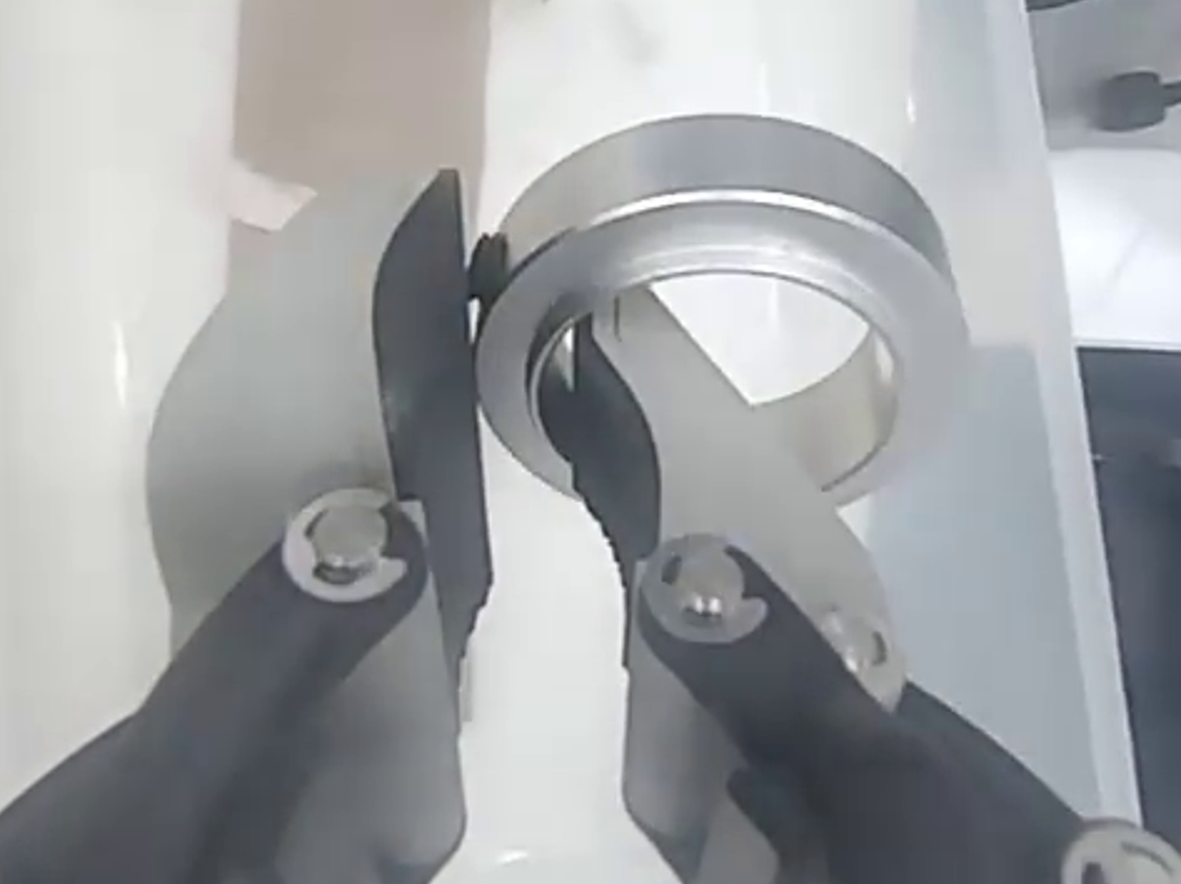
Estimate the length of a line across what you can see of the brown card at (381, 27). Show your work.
Physical span ≈ 6.2 cm
Edges: (239, 14), (490, 37)
Apparent span = √((490 − 239)² + (37 − 14)²) = 252 px
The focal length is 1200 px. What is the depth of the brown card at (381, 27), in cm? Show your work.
Depth = focal length × physical span ÷ apparent span = 1200 × 6.2 ÷ 252 = 29.5 cm
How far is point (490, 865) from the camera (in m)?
0.28
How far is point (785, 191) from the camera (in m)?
0.12
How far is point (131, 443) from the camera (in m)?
0.27
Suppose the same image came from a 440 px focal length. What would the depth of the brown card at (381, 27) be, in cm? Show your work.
Depth = focal length × physical span ÷ apparent span = 440 × 6.2 ÷ 252 = 10.8 cm
